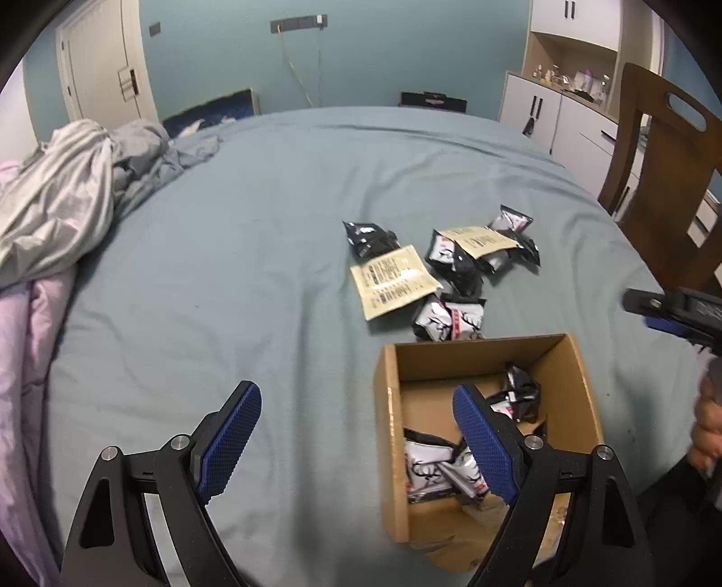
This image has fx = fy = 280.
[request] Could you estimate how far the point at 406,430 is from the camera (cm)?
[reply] Along the camera's viewing axis, the point at 406,430 is 19.3 centimetres out.
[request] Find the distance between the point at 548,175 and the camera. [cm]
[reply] The distance from the camera to the point at 548,175 is 52.6 centimetres.
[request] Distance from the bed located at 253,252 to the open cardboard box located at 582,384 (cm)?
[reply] As the crow flies, the open cardboard box located at 582,384 to the bed located at 253,252 is 38.9 centimetres.
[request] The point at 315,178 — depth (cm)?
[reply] The point at 315,178 appears at a camera distance of 45.5 centimetres.
